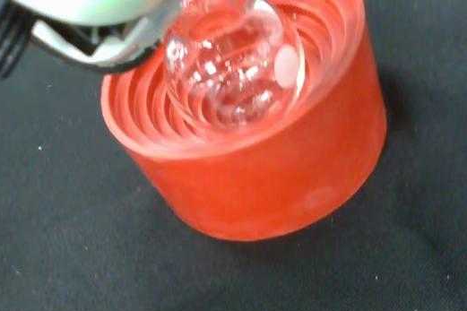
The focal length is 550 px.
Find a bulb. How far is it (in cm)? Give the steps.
Location: (233, 53)
Endpoints: (164, 64), (304, 64)
Apparent span = 304 − 164 = 140 px
Actual span ≈ 4.8 cm
Depth = focal length × actual span ÷ apparent span = 550 × 4.8 ÷ 140 = 18.9 cm
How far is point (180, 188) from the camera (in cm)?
18.1
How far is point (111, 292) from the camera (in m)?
0.211
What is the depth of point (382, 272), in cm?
17.5
